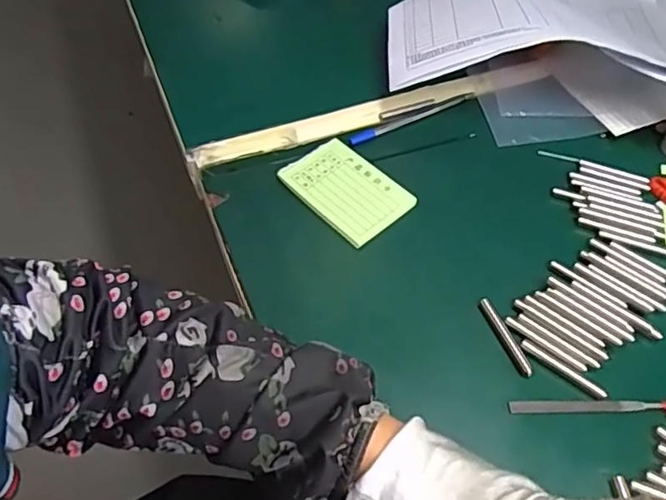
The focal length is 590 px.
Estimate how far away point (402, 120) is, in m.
0.543
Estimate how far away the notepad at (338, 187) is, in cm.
48.1
